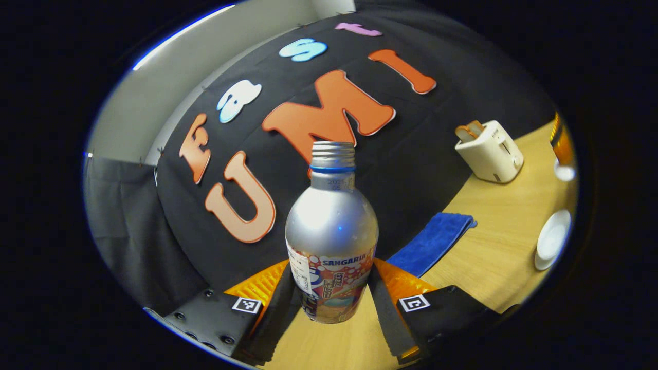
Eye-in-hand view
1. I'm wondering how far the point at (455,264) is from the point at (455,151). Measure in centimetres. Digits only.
42.9
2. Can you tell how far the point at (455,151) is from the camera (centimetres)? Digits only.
44.3
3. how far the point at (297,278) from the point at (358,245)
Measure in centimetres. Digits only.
6.0
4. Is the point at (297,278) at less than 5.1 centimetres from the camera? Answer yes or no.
No.
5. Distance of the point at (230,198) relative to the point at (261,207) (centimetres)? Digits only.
15.0
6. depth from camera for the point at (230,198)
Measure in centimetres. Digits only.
54.7
